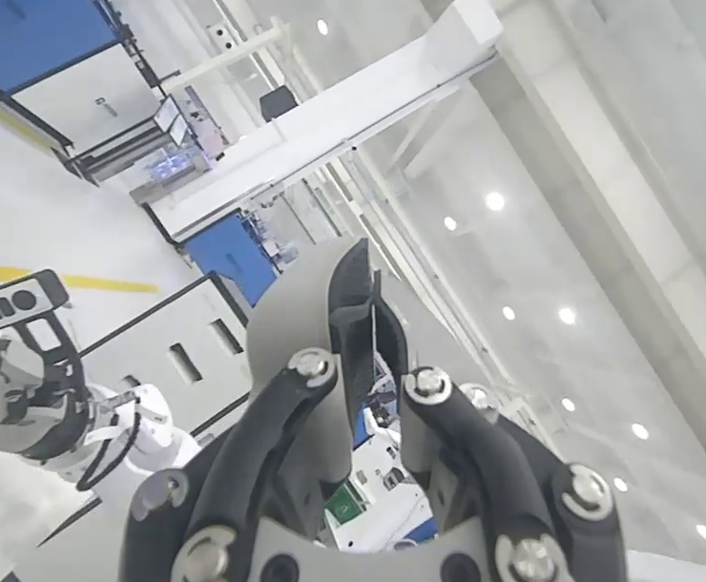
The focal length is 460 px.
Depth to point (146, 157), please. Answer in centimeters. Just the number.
392.7
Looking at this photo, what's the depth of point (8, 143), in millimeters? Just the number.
2611
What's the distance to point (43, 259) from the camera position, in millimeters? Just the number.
2245
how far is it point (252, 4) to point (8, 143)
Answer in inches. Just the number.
120.0
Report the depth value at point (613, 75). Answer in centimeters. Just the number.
249.3
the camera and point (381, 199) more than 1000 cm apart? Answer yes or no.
No.
